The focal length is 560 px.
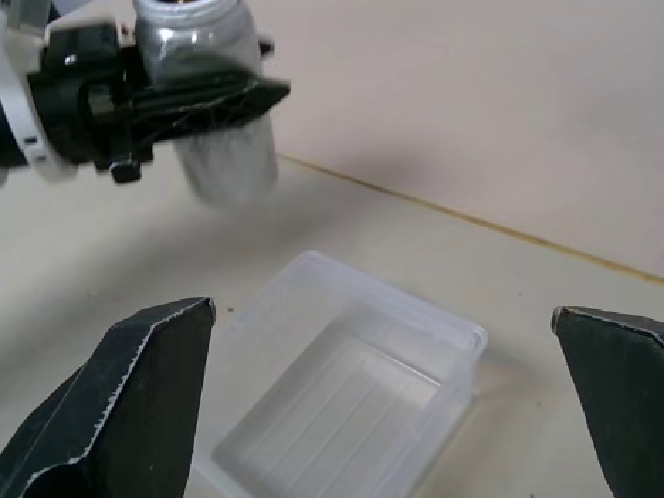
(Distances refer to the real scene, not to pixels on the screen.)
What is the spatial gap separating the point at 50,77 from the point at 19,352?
0.168m

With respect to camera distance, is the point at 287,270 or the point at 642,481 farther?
the point at 287,270

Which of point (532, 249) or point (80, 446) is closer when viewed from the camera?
point (80, 446)

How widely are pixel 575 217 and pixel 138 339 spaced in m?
0.272

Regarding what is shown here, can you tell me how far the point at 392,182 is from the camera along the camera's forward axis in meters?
0.352

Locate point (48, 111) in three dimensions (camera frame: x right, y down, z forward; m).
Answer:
(-0.119, -0.058, 0.239)

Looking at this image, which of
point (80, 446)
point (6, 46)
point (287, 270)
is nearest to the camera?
point (80, 446)

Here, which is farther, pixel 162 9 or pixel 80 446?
pixel 162 9

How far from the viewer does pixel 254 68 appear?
263 mm

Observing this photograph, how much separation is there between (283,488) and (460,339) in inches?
4.00

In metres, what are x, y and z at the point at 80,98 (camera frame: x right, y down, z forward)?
(-0.106, -0.063, 0.240)

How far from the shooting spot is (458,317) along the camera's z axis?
26.6cm

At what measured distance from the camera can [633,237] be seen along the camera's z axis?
0.278 m

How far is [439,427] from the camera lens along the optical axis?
232 mm

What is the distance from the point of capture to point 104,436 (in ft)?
0.198

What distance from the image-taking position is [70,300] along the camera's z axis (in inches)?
13.55

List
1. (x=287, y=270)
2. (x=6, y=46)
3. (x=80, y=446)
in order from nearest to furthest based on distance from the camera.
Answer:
(x=80, y=446) → (x=6, y=46) → (x=287, y=270)

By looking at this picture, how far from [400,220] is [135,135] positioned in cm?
15.0

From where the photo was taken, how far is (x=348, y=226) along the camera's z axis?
0.333 metres

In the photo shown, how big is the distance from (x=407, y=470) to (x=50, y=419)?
0.602 ft

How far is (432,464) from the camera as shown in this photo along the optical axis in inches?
8.76

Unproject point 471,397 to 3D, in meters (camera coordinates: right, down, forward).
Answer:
(0.060, 0.064, 0.238)

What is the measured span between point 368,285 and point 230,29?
13.9 cm
